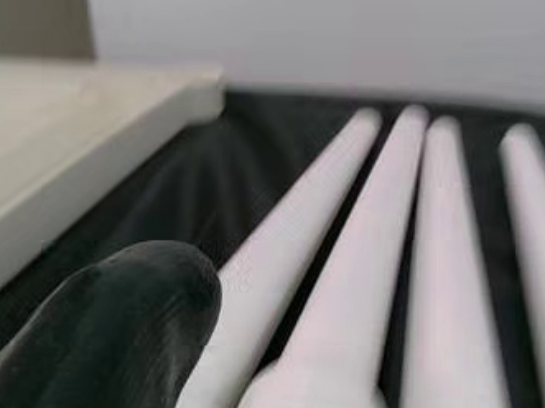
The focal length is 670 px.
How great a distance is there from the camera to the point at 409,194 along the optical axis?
344mm

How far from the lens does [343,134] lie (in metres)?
0.426

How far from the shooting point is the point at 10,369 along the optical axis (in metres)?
0.066

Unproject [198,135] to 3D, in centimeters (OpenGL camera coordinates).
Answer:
(-5.1, 4.9, -48.8)

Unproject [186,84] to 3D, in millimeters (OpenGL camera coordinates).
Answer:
(-60, 86, -493)

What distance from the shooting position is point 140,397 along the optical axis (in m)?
0.075

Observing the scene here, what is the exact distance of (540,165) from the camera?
0.386 metres

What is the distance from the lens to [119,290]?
7.9cm

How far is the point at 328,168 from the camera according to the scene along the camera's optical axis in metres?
0.366

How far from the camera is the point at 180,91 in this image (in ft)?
1.575

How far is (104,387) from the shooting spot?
6.7 centimetres
